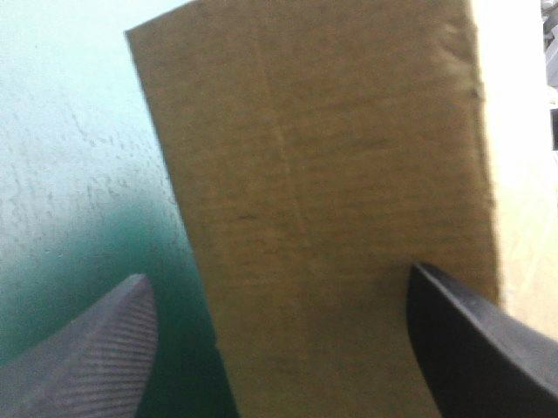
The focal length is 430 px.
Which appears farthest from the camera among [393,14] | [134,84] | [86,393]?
[134,84]

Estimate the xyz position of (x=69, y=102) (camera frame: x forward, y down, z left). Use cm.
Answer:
(38.1, -7.5, 18.0)

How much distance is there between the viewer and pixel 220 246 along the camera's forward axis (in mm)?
152

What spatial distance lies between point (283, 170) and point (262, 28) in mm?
42

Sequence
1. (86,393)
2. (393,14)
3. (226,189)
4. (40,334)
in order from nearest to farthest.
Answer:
(86,393)
(393,14)
(226,189)
(40,334)

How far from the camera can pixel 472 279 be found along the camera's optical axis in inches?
4.60

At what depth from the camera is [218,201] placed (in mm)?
147

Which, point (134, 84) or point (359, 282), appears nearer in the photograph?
point (359, 282)

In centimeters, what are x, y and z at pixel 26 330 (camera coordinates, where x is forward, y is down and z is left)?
(29.4, 9.7, 16.8)

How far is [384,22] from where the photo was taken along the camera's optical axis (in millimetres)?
109

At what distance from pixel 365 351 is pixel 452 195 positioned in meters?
0.058

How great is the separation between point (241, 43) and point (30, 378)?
0.319 feet

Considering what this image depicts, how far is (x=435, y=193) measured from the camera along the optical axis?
4.57 inches

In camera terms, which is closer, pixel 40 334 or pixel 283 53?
pixel 283 53

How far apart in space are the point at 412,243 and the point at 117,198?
30.4 cm

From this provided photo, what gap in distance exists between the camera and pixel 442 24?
10.4cm

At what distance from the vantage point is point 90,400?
0.268ft

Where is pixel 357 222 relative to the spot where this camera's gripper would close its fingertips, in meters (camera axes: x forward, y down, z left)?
(0.007, -0.021, -0.023)

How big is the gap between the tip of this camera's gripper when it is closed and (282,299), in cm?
2.8

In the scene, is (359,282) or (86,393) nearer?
(86,393)

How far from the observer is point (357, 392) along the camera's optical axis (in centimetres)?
14.3

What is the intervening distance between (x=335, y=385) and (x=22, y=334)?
243 millimetres

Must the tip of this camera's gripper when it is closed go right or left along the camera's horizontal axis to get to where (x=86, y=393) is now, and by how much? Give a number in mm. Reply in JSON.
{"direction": "left", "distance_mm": 36}

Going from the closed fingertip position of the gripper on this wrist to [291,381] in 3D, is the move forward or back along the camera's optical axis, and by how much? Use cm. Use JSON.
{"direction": "forward", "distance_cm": 3.5}

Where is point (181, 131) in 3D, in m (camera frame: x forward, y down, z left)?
(0.145, -0.019, 0.031)

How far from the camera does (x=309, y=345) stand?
0.147 meters

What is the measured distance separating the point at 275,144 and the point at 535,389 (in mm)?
89
